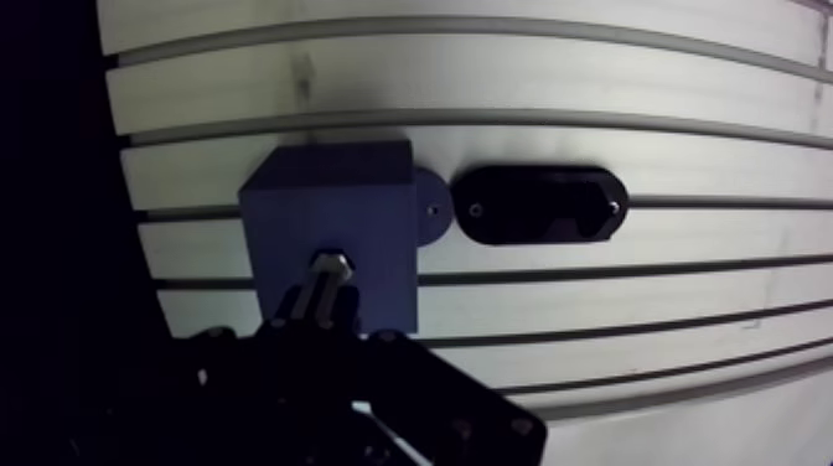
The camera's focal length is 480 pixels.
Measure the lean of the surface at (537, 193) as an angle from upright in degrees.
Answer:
18 degrees
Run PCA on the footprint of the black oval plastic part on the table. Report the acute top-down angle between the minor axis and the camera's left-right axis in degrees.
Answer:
80 degrees
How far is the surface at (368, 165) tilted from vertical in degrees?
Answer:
0 degrees
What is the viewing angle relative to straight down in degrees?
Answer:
25 degrees
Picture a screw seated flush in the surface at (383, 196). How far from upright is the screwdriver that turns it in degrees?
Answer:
4 degrees
